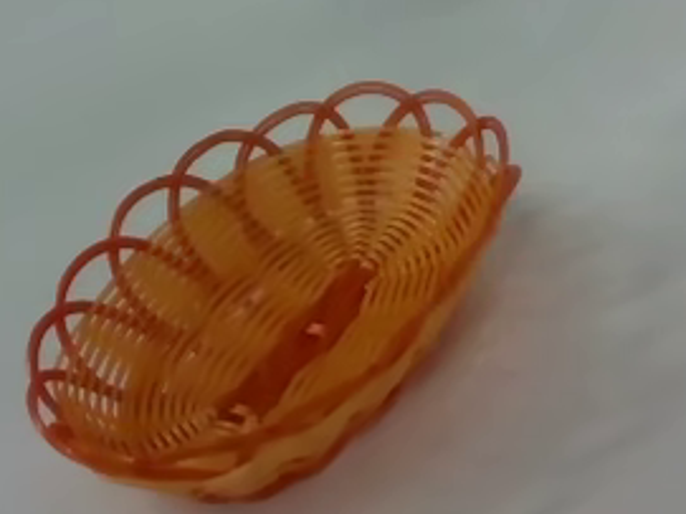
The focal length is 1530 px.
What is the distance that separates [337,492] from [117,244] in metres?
0.12

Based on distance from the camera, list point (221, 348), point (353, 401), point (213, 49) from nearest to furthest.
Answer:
1. point (353, 401)
2. point (221, 348)
3. point (213, 49)

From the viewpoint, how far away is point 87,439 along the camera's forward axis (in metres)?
0.47

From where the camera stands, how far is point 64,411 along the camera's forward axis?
18.82 inches

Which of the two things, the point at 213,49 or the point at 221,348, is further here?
the point at 213,49

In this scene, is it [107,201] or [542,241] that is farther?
[107,201]

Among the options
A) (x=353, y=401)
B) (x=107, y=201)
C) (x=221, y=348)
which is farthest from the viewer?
(x=107, y=201)

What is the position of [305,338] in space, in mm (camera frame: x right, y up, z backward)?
(-13, -27, -518)

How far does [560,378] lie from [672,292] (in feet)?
0.16

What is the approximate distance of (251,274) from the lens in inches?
21.10

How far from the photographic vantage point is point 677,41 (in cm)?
61.6

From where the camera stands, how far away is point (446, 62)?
0.65 m

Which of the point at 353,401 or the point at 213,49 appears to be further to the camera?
the point at 213,49

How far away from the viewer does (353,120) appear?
62.7 cm

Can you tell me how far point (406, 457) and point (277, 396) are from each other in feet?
0.18

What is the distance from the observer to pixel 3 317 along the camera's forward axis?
1.914ft

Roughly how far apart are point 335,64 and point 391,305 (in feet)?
0.66

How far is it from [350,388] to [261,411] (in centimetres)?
6.9

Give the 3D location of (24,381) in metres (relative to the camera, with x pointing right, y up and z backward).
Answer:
(-0.114, -0.045, -0.547)

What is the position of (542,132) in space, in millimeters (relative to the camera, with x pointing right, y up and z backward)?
(76, 47, -589)

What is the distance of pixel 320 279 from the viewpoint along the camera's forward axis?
0.53 meters

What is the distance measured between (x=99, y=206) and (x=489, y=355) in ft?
0.68

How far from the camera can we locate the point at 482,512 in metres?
0.44
